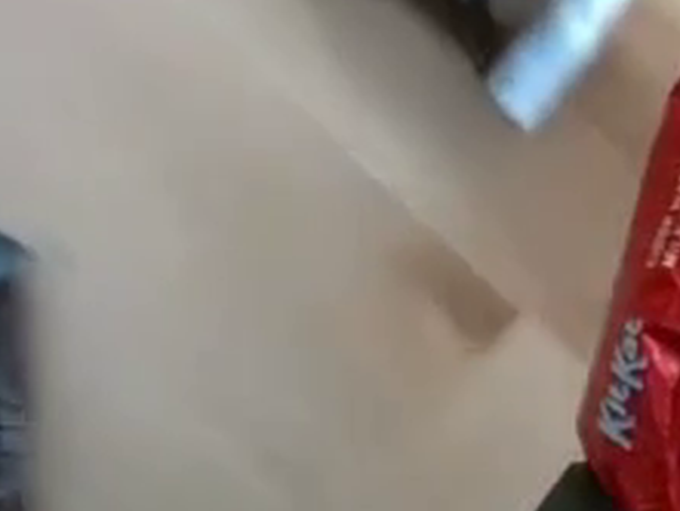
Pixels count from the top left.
camera range to point (x=546, y=429) ... 152 mm
est. distance point (x=93, y=410) to point (x=546, y=429) ... 67 mm
point (x=555, y=432) / point (x=186, y=152) distance ... 71 mm
Euclidean point (x=4, y=484)–point (x=398, y=60) ... 84 mm
point (x=555, y=432) distance from viewpoint ... 152 mm
camera-to-point (x=444, y=7) distance ... 163 mm
camera range to point (x=93, y=410) ... 159 mm
point (x=186, y=152) z-depth ... 165 mm
